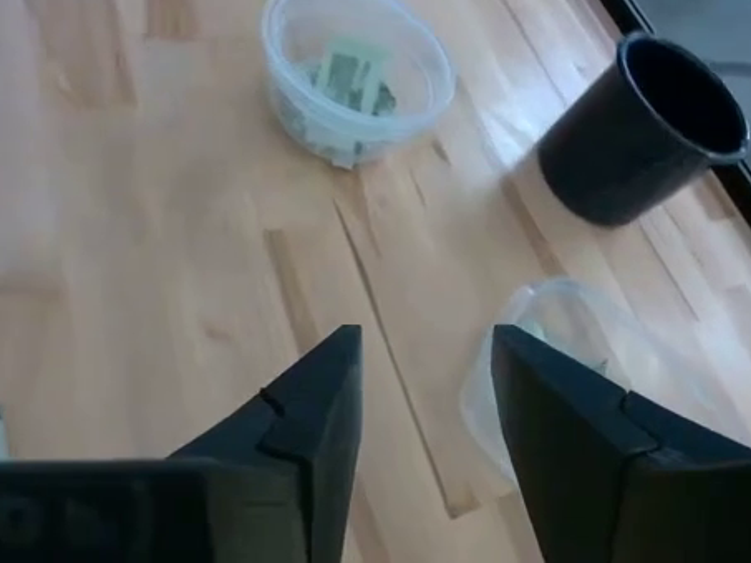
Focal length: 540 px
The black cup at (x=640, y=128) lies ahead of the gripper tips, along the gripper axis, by 21.5 centimetres.
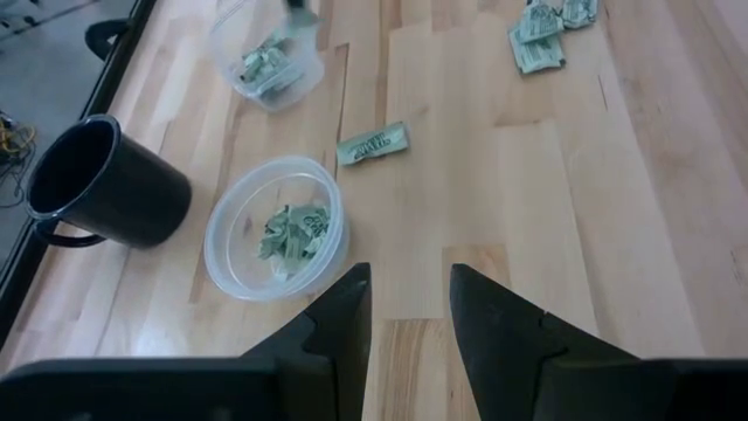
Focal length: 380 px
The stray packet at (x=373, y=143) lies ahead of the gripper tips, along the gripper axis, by 22.2 centimetres.
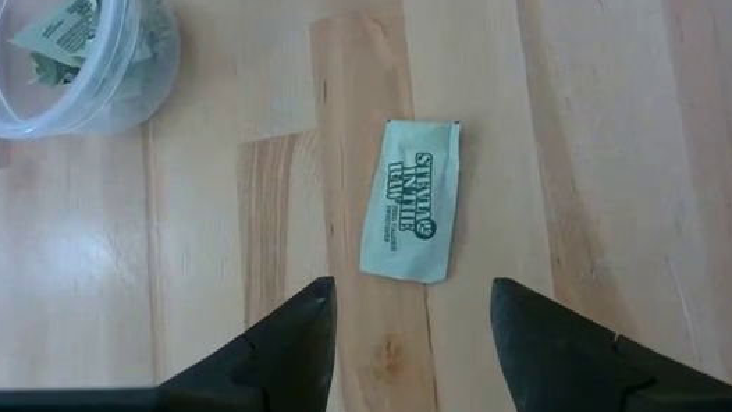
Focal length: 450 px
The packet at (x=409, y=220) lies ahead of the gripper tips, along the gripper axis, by 6.7 centimetres.
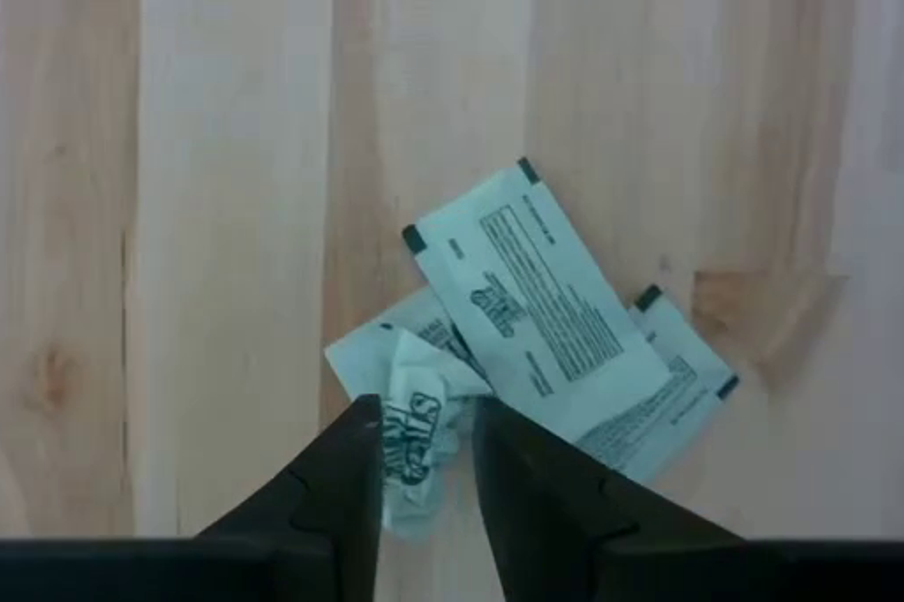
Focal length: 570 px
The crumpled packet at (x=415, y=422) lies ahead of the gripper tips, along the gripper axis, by 1.3 centimetres.
